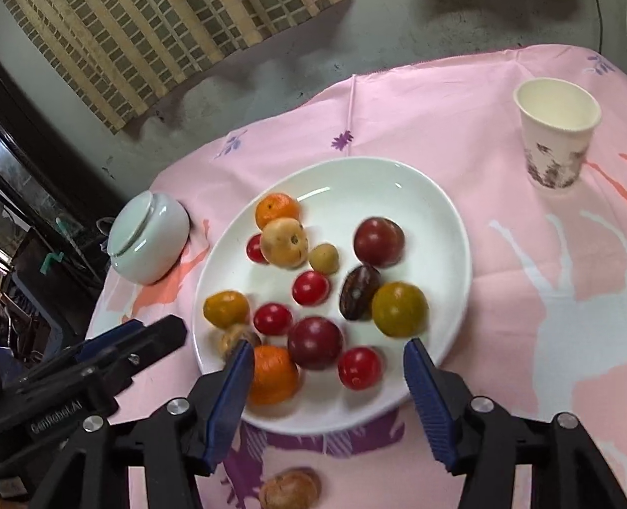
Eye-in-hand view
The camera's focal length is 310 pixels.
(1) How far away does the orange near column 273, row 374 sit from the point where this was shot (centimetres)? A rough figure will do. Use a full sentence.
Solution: The orange near column 273, row 374 appears at a camera distance of 20 cm.
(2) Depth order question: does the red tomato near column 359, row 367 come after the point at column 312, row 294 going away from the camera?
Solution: no
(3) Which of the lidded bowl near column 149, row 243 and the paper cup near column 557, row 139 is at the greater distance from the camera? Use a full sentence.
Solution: In terms of distance to the camera, between the lidded bowl near column 149, row 243 and the paper cup near column 557, row 139 the larger belongs to the lidded bowl.
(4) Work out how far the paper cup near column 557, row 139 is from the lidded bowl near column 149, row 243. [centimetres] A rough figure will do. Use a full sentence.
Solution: The 3D distance between the paper cup near column 557, row 139 and the lidded bowl near column 149, row 243 comes to 45 cm.
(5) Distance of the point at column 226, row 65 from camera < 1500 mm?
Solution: yes
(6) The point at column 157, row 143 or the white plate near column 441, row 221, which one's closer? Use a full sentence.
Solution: Of the point at column 157, row 143 and the white plate near column 441, row 221, the one nearer the lens is the white plate near column 441, row 221.
